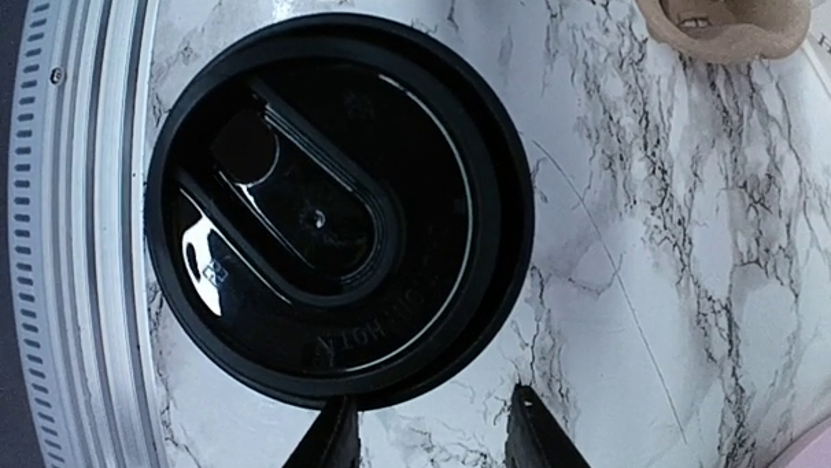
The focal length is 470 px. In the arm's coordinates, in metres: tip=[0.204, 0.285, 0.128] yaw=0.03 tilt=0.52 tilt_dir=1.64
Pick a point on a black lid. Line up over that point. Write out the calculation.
Black lid: pixel (339, 201)
Where the gripper would land: (436, 303)
Gap right in the picture ≈ -0.018 m
Gap up in the picture ≈ 0.047 m
Picture right, in the arm's axes = (cos(yaw), sin(yaw)) = (cos(0.03), sin(0.03)) = (1.000, 0.030)
Picture up, in the arm's axes = (-sin(yaw), cos(yaw)) = (-0.030, 1.000)
Move = gap right * picture right + gap up * picture up = -0.018 * (1.000, 0.030) + 0.047 * (-0.030, 1.000) = (-0.019, 0.046) m
Goal = tip + move = (0.204, 0.285) + (-0.019, 0.046) = (0.185, 0.331) m
Distance to move = sqrt((-0.019)^2 + 0.046^2) = 0.050 m
Lined up to begin with (within 0.02 m)? 0.050 >= 0.02, so no
